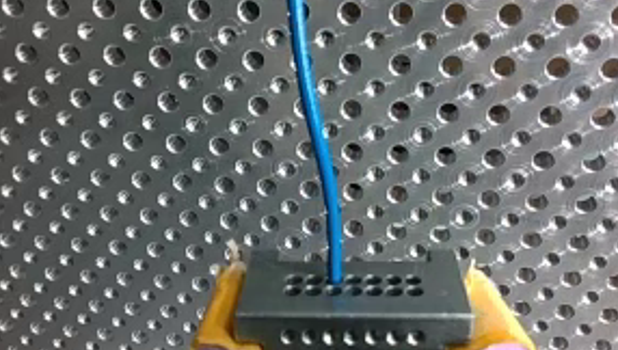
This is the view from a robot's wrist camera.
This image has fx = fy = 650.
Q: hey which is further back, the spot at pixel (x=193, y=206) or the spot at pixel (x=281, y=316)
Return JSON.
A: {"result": "spot at pixel (x=193, y=206)"}
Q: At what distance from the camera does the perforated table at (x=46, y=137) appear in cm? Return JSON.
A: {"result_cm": 31.1}
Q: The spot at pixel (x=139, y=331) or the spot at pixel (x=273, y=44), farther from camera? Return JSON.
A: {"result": "spot at pixel (x=139, y=331)"}
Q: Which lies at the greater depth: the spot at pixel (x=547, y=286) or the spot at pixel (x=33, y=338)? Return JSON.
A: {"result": "spot at pixel (x=33, y=338)"}
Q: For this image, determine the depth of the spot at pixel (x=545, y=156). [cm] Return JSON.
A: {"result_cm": 27.1}
